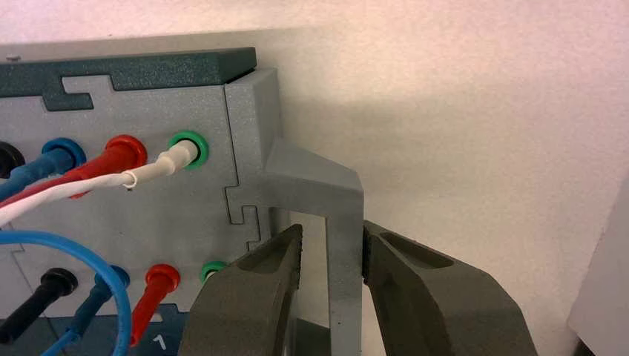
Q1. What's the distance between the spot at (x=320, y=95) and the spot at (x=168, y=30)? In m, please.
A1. The distance is about 0.09 m.

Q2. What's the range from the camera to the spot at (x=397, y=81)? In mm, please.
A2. Roughly 187 mm.

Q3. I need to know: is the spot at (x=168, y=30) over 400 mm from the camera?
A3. no

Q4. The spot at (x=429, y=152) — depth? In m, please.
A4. Looks like 0.20 m.

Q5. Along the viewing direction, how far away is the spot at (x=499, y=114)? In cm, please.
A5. That's 19 cm.

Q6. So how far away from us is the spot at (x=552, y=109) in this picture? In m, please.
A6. Looks like 0.19 m.

